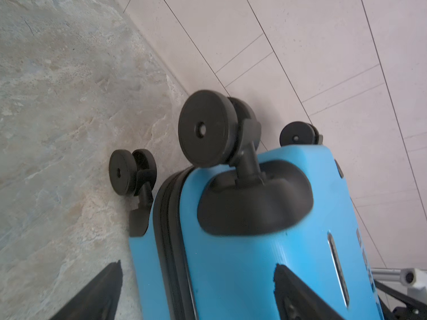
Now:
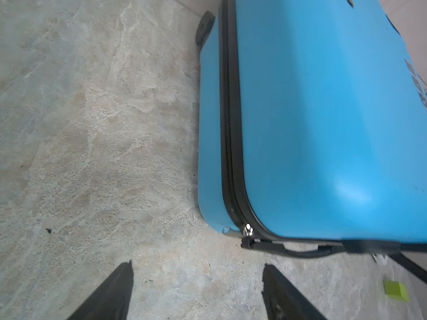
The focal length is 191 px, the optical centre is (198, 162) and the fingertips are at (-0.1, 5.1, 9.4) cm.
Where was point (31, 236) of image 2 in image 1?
out of view
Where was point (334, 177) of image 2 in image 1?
out of view
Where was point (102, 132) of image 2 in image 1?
[82, 260]
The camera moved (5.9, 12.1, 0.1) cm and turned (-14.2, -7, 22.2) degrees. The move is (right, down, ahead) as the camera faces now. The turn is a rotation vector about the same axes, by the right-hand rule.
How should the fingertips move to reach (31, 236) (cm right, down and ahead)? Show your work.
Match in image 1: out of view, so can't triangulate
Depth by eye: about 18.5 cm
Right of the camera: about -16.1 cm
Down from the camera: about 6.7 cm
From the fingertips = (right, down, depth) - fingertips = (-16.1, 6.7, 18.5) - (-0.1, 5.1, 9.4) = (-16.0, 1.6, 9.1) cm
Between the fingers? no
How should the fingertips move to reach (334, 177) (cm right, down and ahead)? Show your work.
Match in image 1: out of view, so can't triangulate
Depth by eye: about 10.9 cm
Right of the camera = (x - centre x) * depth / focal length = (334 - 198) * 10.9 / 191 = 7.8 cm
Down from the camera = (y - centre y) * depth / focal length = (177 - 162) * 10.9 / 191 = 0.9 cm
From the fingertips = (right, down, depth) - fingertips = (7.8, 0.9, 10.9) - (-0.1, 5.1, 9.4) = (7.9, -4.2, 1.5) cm
Between the fingers? no
